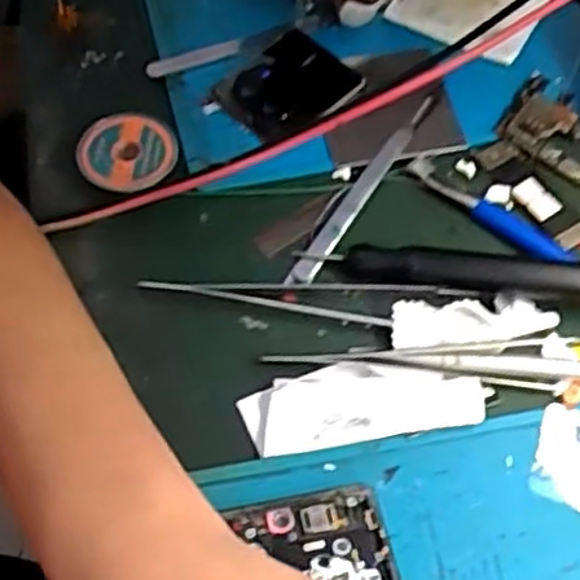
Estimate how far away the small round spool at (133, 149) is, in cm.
37.2
